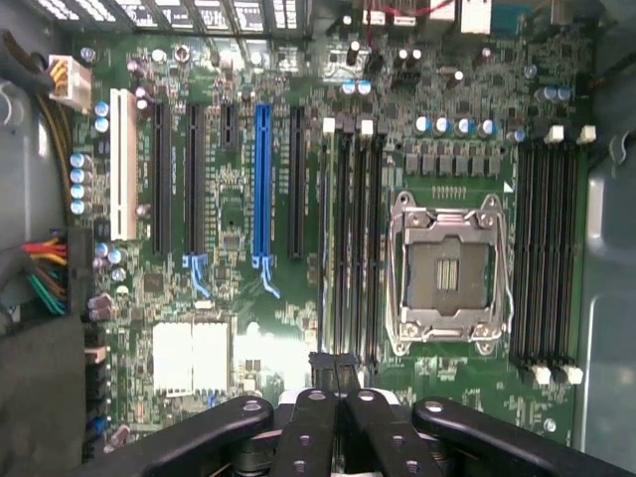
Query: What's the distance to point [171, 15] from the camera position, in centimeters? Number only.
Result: 21.5
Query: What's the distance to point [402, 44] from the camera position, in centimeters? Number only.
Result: 24.0
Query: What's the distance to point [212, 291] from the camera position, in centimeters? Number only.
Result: 24.4
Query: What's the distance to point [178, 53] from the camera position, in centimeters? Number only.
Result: 23.5
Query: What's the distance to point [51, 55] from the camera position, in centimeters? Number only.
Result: 22.4
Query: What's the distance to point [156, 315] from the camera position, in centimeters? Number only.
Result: 24.3
